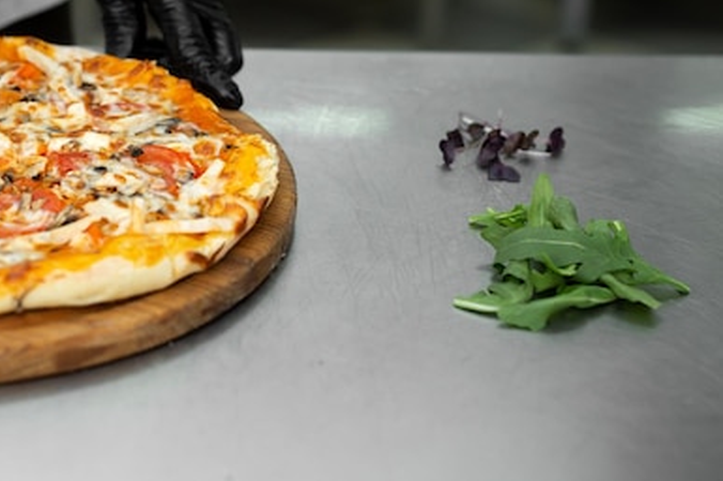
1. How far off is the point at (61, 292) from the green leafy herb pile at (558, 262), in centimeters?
Approximately 23.1 centimeters
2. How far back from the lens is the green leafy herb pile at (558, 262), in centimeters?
Approximately 92.7 centimeters
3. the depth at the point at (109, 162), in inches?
Approximately 39.9 inches
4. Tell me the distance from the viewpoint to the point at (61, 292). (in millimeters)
Approximately 875 millimeters
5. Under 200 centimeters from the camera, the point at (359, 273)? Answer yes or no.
Yes
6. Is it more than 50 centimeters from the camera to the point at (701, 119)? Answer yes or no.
Yes
